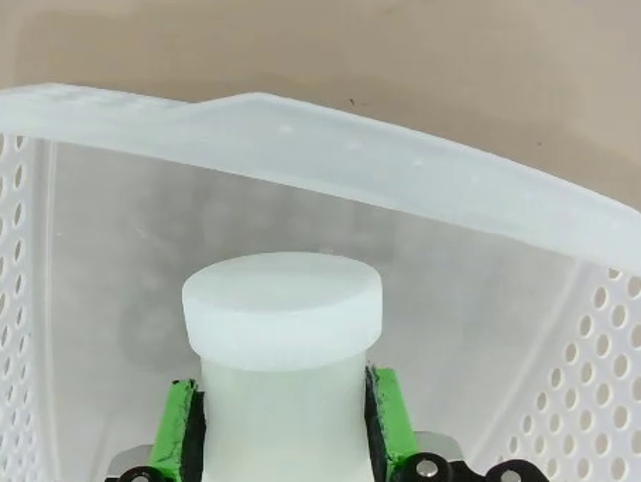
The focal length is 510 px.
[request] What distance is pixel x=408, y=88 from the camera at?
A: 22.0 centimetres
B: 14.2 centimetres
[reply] B
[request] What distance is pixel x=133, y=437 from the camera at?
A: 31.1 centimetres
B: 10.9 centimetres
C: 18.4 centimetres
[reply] C
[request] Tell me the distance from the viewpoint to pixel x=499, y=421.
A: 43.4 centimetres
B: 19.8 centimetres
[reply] B
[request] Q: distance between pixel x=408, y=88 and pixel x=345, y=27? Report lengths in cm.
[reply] 2.5 centimetres
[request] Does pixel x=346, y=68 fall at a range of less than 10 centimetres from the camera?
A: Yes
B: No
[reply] B
